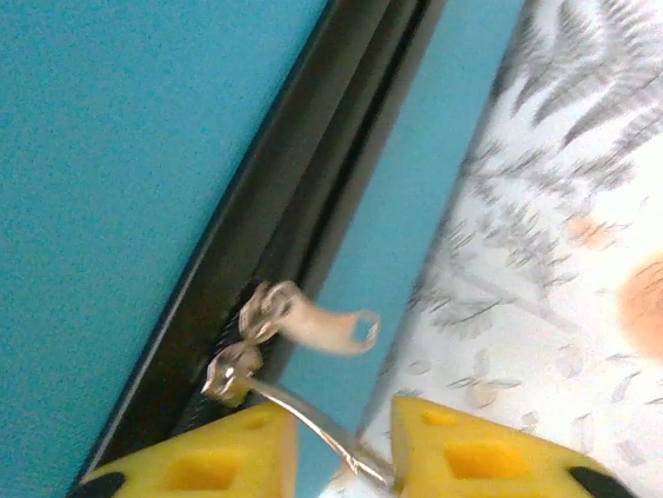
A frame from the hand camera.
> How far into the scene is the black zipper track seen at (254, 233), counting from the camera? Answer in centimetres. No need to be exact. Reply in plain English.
Relative to the camera, the black zipper track seen at (254, 233) sits at a depth of 9 cm.
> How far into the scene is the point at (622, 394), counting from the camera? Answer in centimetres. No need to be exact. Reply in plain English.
Relative to the camera, the point at (622, 394) sits at a depth of 15 cm.
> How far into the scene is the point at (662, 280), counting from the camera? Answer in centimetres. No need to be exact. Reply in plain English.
Relative to the camera, the point at (662, 280) sits at a depth of 16 cm.
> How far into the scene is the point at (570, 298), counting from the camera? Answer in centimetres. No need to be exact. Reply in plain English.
Relative to the camera, the point at (570, 298) sits at a depth of 17 cm.
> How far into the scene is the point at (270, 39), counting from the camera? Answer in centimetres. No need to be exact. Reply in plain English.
Relative to the camera, the point at (270, 39) sits at a depth of 9 cm.
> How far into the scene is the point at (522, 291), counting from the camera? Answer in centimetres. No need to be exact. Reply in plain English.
Relative to the camera, the point at (522, 291) sits at a depth of 18 cm.
